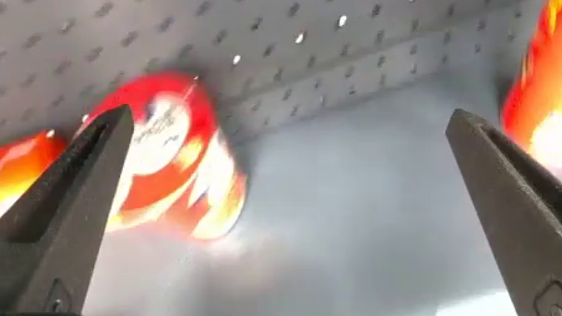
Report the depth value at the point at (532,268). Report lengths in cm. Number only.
9.1
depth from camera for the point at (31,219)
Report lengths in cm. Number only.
8.0
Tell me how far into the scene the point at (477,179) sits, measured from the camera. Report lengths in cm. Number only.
11.2
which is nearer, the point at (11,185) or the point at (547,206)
point at (547,206)
